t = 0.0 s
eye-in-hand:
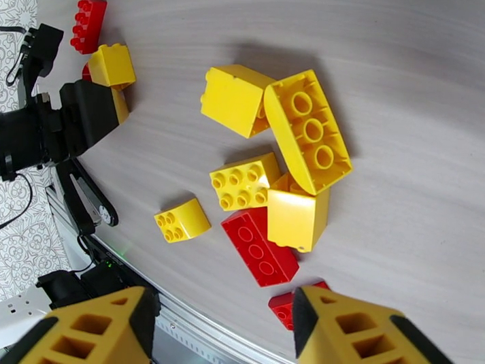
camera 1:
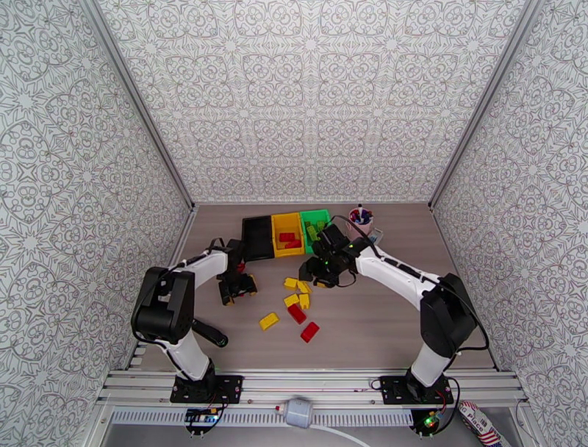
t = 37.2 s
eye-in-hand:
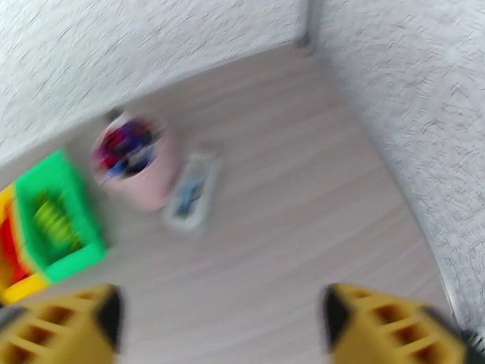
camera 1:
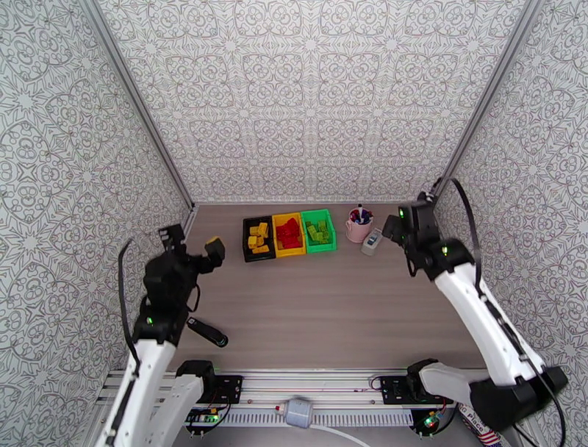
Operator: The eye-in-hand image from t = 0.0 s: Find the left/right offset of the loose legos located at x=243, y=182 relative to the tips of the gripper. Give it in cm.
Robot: That's 0.9 centimetres to the right.
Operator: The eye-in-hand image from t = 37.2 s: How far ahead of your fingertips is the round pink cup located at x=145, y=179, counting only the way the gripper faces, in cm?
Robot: Roughly 24.3 centimetres.
